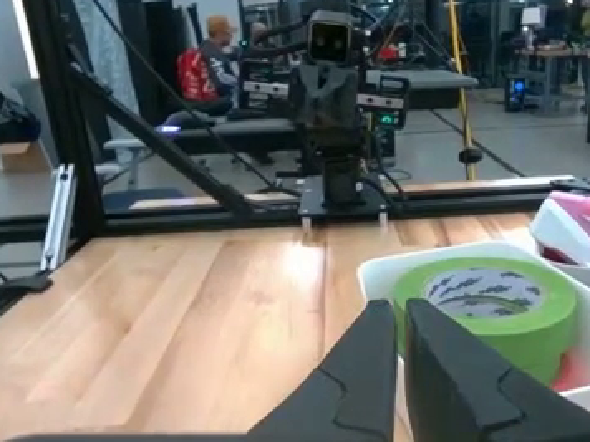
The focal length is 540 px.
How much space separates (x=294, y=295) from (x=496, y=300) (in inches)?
9.81

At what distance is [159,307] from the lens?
22.13 inches

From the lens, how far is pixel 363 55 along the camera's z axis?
0.590m

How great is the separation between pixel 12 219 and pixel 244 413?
0.625m

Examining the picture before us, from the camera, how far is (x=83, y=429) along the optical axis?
387 mm

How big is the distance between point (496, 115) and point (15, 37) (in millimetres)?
4352

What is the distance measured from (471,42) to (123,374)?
15.929 ft

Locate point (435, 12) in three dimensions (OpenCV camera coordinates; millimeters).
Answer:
(429, -637, 1607)

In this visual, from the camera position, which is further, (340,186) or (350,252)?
(340,186)

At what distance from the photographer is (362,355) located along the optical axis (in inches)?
3.05

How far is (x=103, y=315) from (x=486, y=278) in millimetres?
377

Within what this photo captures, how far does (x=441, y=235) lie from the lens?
678mm

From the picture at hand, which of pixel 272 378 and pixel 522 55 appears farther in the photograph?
pixel 522 55

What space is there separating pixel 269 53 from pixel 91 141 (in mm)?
313

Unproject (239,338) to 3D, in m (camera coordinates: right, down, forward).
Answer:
(-0.048, 0.105, 0.483)

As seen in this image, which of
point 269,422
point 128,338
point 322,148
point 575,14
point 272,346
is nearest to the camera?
point 269,422

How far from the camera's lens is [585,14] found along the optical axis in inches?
164.30

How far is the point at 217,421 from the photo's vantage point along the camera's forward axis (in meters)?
0.379

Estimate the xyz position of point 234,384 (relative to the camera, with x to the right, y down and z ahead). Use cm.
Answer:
(-4.5, 12.6, 41.8)

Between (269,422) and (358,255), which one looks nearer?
(269,422)

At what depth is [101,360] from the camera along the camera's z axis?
0.474 m

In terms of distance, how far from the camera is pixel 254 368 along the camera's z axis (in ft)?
1.433

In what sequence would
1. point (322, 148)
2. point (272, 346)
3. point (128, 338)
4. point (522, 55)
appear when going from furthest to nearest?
point (522, 55)
point (322, 148)
point (128, 338)
point (272, 346)
